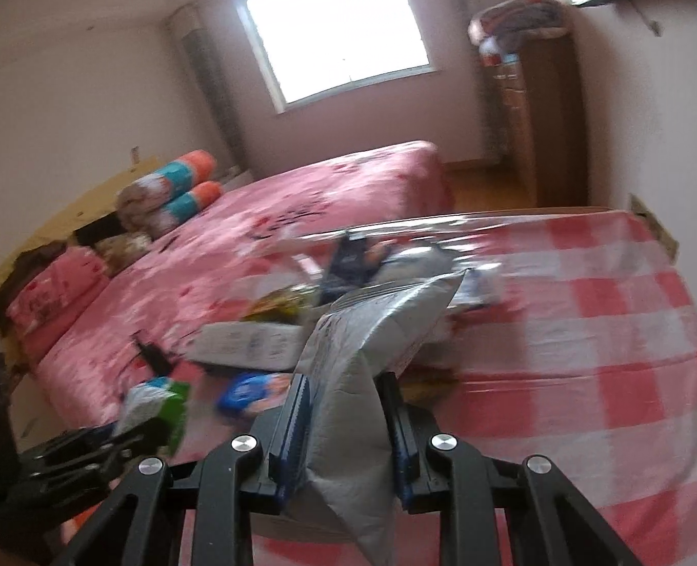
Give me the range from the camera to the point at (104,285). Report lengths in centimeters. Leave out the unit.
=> 134.5
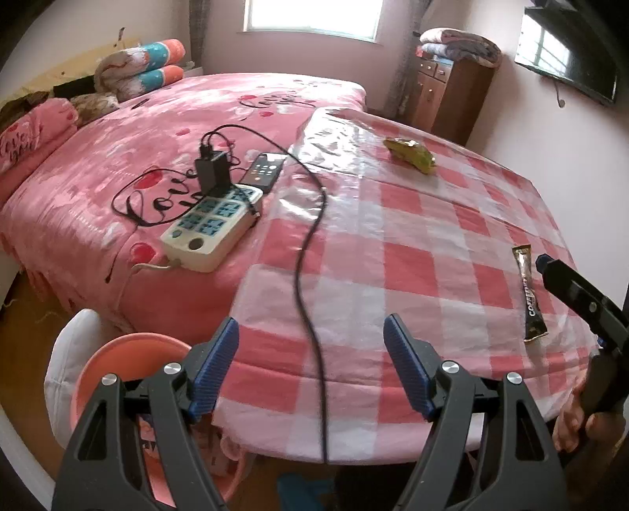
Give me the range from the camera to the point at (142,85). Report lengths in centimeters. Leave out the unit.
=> 101.7
